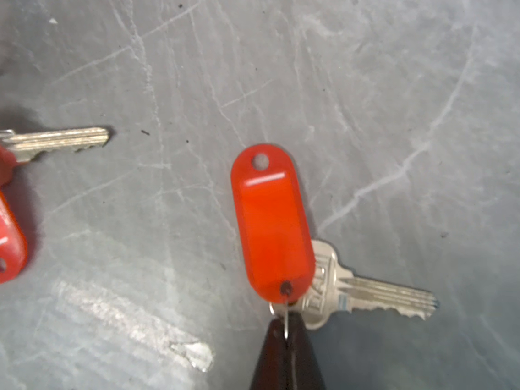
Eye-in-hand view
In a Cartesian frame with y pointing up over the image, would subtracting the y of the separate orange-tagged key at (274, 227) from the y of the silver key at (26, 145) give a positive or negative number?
Positive.
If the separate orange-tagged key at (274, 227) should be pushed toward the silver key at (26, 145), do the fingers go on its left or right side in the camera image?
Right.
